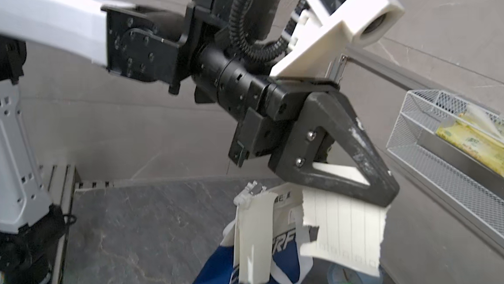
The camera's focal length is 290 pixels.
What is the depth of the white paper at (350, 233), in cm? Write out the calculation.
Actual size ≈ 5.5 cm
Edge pixels: (304, 223), (381, 240)
Size in pixels = √((381 - 304)² + (240 - 223)²) = 79 px
Distance = focal length × actual size / size in pixels = 290 × 5.5 / 79 = 20.2 cm
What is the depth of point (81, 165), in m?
0.770
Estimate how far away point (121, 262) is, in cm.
57.1
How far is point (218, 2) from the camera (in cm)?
22.9
